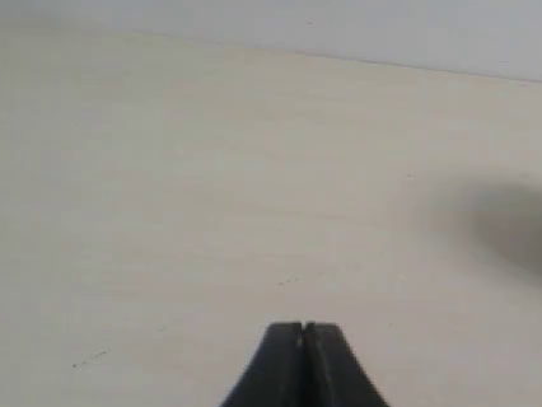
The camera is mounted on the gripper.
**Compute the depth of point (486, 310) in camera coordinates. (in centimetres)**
37 centimetres.

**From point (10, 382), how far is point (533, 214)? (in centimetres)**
36 centimetres.

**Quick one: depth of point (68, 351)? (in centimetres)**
33 centimetres.

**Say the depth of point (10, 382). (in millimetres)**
311 millimetres.

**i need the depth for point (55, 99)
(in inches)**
21 inches.

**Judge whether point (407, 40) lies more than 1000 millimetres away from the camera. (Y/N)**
N.

